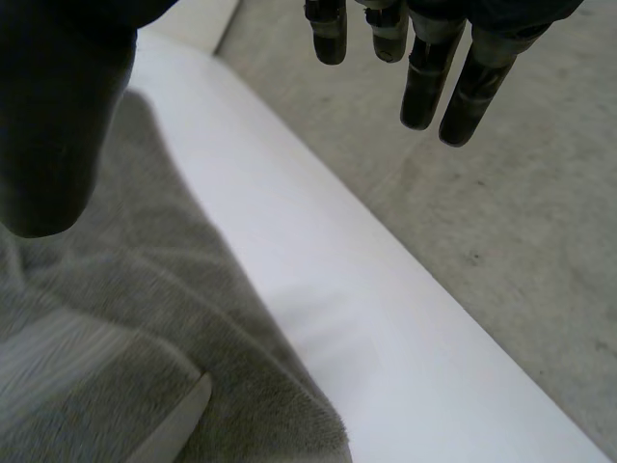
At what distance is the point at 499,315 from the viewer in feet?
1.968

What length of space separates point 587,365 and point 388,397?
13.96 inches

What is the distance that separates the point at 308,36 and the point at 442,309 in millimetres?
604

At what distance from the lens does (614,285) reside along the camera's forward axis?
0.513 meters

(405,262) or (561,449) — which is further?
(405,262)

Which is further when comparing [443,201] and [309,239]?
[443,201]

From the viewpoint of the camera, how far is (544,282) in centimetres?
56.2

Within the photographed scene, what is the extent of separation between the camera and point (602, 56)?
0.511 meters

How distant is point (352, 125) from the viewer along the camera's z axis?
744 mm

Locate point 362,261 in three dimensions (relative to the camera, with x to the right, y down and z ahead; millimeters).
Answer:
(81, 48, 545)

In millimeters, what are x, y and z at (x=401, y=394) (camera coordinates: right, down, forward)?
(100, 172, 392)

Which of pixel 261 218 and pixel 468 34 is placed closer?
pixel 261 218

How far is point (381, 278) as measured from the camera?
54.1 cm

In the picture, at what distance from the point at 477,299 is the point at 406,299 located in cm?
16.3

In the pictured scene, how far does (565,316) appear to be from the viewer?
548mm

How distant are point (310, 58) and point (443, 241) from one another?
1.523 feet

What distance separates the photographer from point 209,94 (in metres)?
0.704

